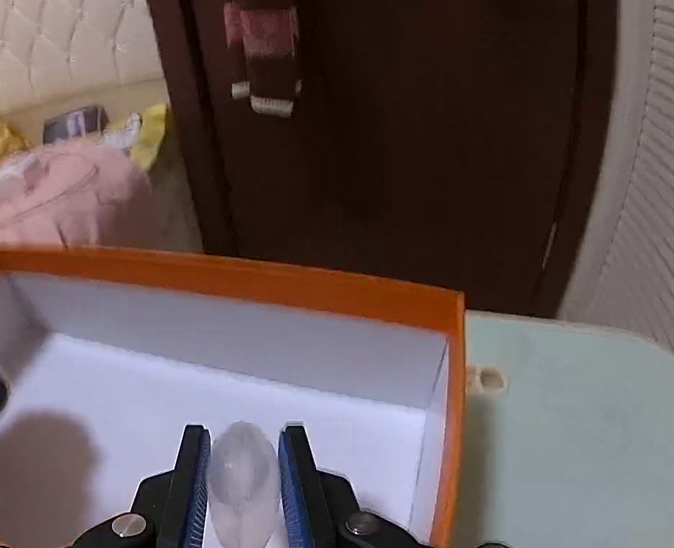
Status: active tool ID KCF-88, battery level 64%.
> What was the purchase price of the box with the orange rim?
The photo cannot show that.
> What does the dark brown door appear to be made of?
It appears to be made of wood or a wood-like material.
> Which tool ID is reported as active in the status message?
The active tool ID is KCF-88.
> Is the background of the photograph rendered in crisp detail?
No, the background appears somewhat soft and blurred.
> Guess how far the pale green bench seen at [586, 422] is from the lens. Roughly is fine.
Around 0.19 m.
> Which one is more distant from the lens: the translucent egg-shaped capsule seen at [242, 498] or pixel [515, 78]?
Pixel [515, 78] is the farther one.
